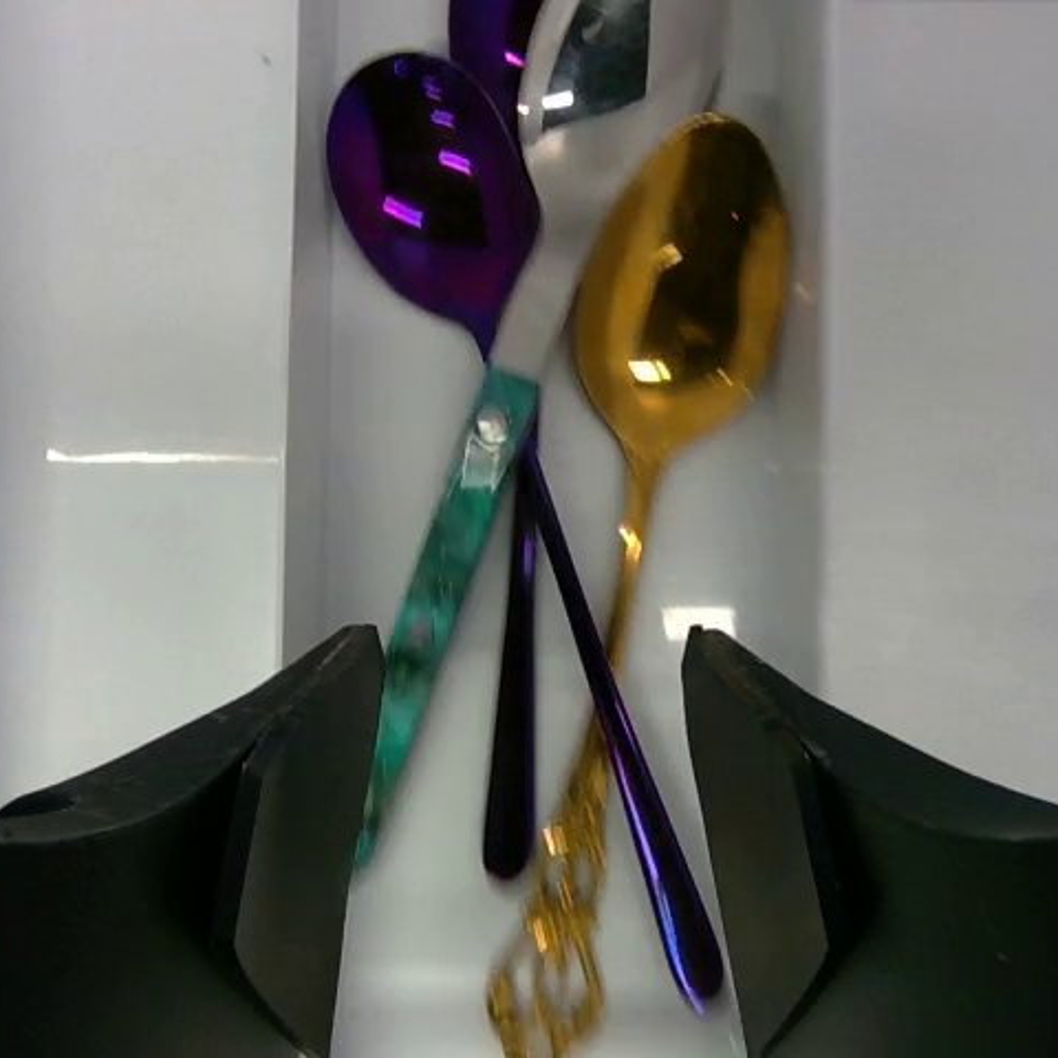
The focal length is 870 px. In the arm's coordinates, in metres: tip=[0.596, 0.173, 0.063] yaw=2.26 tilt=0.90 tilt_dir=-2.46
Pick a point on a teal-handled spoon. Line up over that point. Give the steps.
Teal-handled spoon: at (455, 552)
Spot straight below the gripper: (529, 628)
Error right in the picture ≈ -0.016 m
Error up in the picture ≈ 0.017 m
Picture right, in the arm's axes = (cos(yaw), sin(yaw)) = (cos(2.26), sin(2.26)) = (-0.636, 0.772)
Picture up, in the arm's axes = (-sin(yaw), cos(yaw)) = (-0.772, -0.636)
Move = error right × picture right + error up × picture up = -0.016 × (-0.636, 0.772) + 0.017 × (-0.772, -0.636) = (-0.003, -0.023) m
Goal = tip + move = (0.596, 0.173) + (-0.003, -0.023) = (0.593, 0.150) m
Length of the move = √((-0.003)² + (-0.023)²) = 0.023 m
Already lined up (within 0.02 m)? 0.023 ≥ 0.02, so no
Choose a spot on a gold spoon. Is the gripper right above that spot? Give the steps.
Gold spoon: at (686, 254)
Spot straight below the gripper: (529, 628)
Error right in the picture ≈ 0.031 m
Error up in the picture ≈ 0.075 m
Picture right, in the arm's axes = (cos(yaw), sin(yaw)) = (cos(2.26), sin(2.26)) = (-0.636, 0.772)
Picture up, in the arm's axes = (-sin(yaw), cos(yaw)) = (-0.772, -0.636)
Move = error right × picture right + error up × picture up = 0.031 × (-0.636, 0.772) + 0.075 × (-0.772, -0.636) = (-0.078, -0.024) m
Goal = tip + move = (0.596, 0.173) + (-0.078, -0.024) = (0.518, 0.149) m
Length of the move = √((-0.078)² + (-0.024)²) = 0.082 m
Lined up (within 0.02 m)? 0.082 ≥ 0.02, so no
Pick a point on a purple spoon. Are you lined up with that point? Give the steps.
Purple spoon: at (430, 190)
Spot straight below the gripper: (529, 628)
Error right in the picture ≈ -0.020 m
Error up in the picture ≈ 0.090 m
Picture right, in the arm's axes = (cos(yaw), sin(yaw)) = (cos(2.26), sin(2.26)) = (-0.636, 0.772)
Picture up, in the arm's axes = (-sin(yaw), cos(yaw)) = (-0.772, -0.636)
Move = error right × picture right + error up × picture up = -0.020 × (-0.636, 0.772) + 0.090 × (-0.772, -0.636) = (-0.057, -0.073) m
Goal = tip + move = (0.596, 0.173) + (-0.057, -0.073) = (0.539, 0.100) m
Length of the move = √((-0.057)² + (-0.073)²) = 0.093 m
Lined up (within 0.02 m)? 0.093 ≥ 0.02, so no
